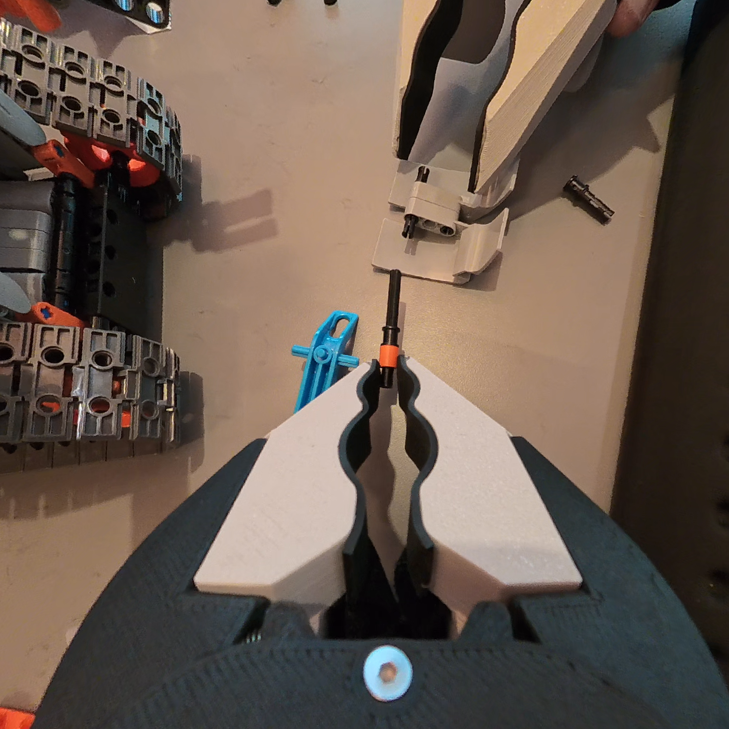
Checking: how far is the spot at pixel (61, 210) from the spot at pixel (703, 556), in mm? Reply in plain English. 254 mm or so.
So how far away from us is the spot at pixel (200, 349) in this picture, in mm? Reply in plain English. Depth: 183 mm.
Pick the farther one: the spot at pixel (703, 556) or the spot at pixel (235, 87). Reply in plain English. The spot at pixel (235, 87).
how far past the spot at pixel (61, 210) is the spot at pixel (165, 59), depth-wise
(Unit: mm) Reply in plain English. 79 mm farther.
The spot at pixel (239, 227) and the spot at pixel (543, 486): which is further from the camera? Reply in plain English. the spot at pixel (239, 227)
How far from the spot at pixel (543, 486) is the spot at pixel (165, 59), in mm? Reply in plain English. Roughly 290 mm.
